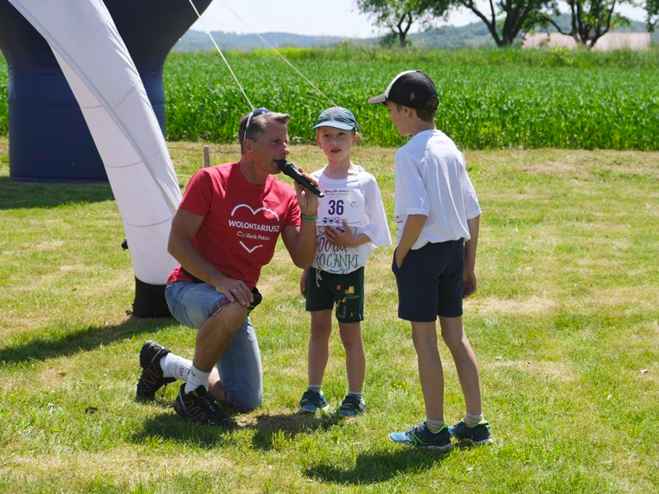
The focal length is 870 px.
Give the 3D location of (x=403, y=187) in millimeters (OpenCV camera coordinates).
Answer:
(352, -283, 4159)

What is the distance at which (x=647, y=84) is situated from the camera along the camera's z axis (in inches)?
1172

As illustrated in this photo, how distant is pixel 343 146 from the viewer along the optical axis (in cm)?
478

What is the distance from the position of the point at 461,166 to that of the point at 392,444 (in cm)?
148

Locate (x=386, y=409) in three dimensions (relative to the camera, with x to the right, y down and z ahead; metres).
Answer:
(0.34, 0.96, 5.14)

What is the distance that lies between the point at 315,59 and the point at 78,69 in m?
49.8

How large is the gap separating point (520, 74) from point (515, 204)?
26.0 meters

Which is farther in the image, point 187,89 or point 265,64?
point 265,64

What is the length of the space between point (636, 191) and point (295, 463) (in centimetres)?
1118

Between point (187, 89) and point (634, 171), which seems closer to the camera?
point (634, 171)

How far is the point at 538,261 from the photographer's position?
929 cm

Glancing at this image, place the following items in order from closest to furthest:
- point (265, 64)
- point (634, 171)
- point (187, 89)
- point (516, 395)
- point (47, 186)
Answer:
point (516, 395)
point (47, 186)
point (634, 171)
point (187, 89)
point (265, 64)

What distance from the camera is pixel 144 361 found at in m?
5.25

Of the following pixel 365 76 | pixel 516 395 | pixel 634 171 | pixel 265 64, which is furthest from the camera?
pixel 265 64

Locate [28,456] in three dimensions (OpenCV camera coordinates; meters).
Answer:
(-1.44, 1.01, 4.20)

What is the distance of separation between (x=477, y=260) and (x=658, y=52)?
46.6m

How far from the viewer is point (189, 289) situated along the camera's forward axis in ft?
15.6

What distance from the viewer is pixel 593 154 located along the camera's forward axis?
17231mm

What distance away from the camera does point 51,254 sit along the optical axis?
30.0 feet

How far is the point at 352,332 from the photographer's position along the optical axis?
4.98m

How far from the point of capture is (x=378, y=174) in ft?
50.0

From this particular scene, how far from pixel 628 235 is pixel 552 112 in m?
9.29

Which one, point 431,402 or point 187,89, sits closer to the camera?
point 431,402
